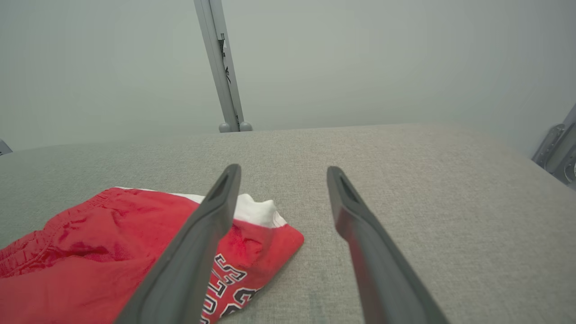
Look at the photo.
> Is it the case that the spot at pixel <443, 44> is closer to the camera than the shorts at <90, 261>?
no
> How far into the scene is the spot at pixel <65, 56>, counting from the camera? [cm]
The camera is 61.0 cm from the spot at pixel <65, 56>.
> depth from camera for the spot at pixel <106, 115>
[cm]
Close to 72.1 cm.
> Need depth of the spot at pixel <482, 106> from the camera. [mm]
Approximately 622 mm.
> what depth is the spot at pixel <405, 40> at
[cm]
Maybe 54.0 cm.
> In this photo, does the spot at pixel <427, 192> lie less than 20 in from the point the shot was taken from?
yes
